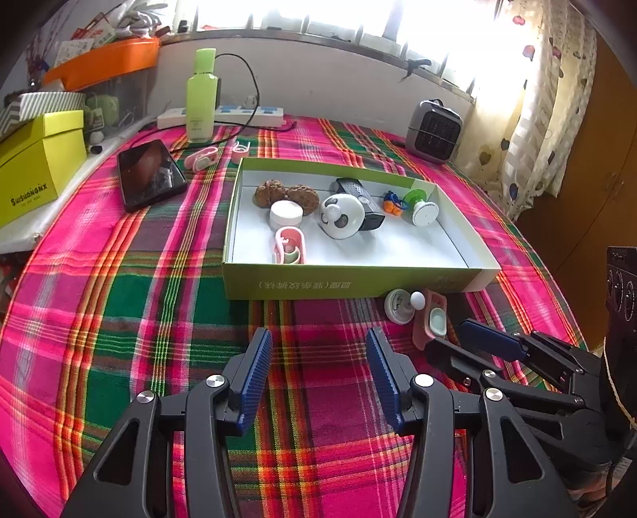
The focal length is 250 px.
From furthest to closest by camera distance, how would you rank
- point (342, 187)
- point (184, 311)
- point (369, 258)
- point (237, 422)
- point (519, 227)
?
point (519, 227)
point (342, 187)
point (369, 258)
point (184, 311)
point (237, 422)

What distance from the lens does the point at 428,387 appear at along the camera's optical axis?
0.07 metres

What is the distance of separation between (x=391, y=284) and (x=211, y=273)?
0.13 metres

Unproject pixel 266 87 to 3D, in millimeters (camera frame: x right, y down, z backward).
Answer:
(-131, -459, -479)

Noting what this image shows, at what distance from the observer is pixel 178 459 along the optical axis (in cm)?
8.5

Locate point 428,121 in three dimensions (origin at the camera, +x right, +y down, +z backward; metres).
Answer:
(0.226, -0.306, -0.398)

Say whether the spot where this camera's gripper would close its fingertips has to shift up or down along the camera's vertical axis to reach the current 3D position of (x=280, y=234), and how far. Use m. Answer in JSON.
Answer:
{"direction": "up", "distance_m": 0.061}

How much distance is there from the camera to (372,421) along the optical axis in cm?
12.1

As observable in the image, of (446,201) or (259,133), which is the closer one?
(446,201)

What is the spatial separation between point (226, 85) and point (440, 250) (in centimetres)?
60.4

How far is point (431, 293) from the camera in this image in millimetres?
169

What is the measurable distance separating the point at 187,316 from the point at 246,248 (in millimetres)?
71

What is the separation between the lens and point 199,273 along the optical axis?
0.16m

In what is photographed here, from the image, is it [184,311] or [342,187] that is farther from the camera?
[342,187]

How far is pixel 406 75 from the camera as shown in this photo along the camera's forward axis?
19.25 inches

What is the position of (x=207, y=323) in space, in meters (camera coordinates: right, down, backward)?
(-0.070, 0.033, -0.141)

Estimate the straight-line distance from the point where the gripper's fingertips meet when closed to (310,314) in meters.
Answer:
0.03

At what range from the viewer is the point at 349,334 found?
0.16 metres

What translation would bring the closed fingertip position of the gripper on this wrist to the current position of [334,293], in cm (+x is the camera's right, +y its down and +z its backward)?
(1.1, -2.0, -3.2)

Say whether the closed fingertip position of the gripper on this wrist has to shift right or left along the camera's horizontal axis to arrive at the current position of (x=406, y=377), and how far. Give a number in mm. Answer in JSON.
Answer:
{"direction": "right", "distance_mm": 32}

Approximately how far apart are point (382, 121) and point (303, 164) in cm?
52.3

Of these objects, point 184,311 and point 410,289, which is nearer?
point 184,311

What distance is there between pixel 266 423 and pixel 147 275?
133 millimetres

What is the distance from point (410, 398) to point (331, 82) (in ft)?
2.23

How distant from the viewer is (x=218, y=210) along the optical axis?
211 mm

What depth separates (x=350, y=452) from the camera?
0.352 ft

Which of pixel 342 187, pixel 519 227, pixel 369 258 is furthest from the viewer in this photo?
pixel 519 227
